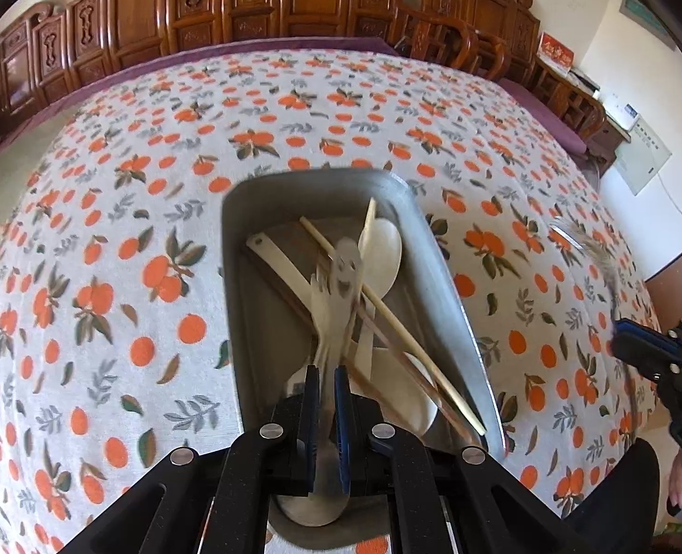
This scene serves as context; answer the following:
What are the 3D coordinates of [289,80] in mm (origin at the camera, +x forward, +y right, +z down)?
(365, -74, -304)

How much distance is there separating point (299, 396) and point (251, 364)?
7.9 cm

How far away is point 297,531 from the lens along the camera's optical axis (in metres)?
0.089

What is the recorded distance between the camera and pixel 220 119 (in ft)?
0.964

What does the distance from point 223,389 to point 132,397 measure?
0.068m

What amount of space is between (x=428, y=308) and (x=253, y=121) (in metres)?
0.280

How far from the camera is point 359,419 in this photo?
8.6cm

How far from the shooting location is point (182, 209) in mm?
220

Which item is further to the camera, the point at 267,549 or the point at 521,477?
the point at 521,477

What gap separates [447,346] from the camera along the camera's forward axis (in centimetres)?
16.3

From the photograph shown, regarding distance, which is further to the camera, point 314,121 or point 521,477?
point 314,121

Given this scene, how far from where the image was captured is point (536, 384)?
188 millimetres

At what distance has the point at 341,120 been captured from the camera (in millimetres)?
314

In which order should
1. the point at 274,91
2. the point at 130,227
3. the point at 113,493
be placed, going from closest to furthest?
the point at 113,493
the point at 130,227
the point at 274,91

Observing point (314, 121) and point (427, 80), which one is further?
point (427, 80)

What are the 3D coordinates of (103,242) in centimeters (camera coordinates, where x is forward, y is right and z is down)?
(19.4, -21.0, -3.6)

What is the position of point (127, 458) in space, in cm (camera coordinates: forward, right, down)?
(12.1, -13.8, 11.4)

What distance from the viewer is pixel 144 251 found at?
7.68 inches

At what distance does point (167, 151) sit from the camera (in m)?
0.257

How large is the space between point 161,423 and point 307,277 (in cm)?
14.1

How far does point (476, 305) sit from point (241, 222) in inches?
7.40

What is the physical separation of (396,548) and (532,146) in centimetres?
57.6

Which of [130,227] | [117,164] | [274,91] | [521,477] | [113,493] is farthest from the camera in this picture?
[274,91]
